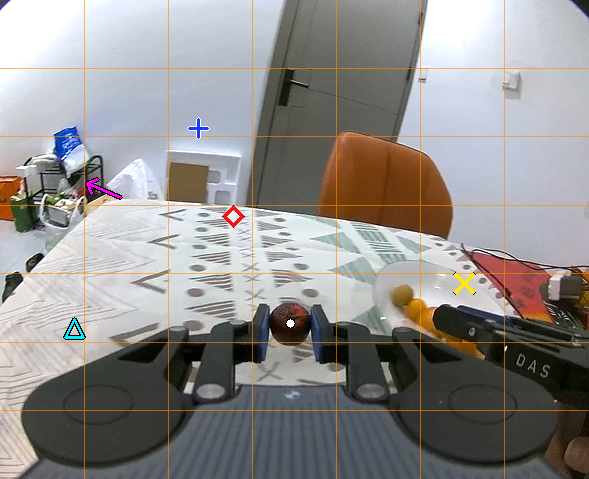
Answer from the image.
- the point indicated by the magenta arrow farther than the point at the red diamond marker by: 83.2 cm
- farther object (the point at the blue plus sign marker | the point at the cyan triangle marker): The point at the blue plus sign marker
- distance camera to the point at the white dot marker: 12.5 cm
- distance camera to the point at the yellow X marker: 32.8 cm
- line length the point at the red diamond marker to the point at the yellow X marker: 37.0 cm
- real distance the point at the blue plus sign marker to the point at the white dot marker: 160.3 cm
